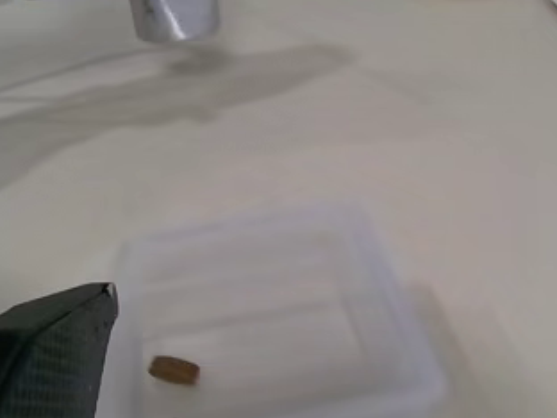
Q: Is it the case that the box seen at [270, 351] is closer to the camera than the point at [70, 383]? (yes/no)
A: No
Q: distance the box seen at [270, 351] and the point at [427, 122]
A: 189 mm
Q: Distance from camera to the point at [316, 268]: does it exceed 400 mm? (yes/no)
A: No
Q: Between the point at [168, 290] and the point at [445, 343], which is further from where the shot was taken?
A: The point at [168, 290]
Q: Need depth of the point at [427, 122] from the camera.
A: 395 mm
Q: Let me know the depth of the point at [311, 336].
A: 265 mm
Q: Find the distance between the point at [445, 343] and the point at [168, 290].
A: 115 mm
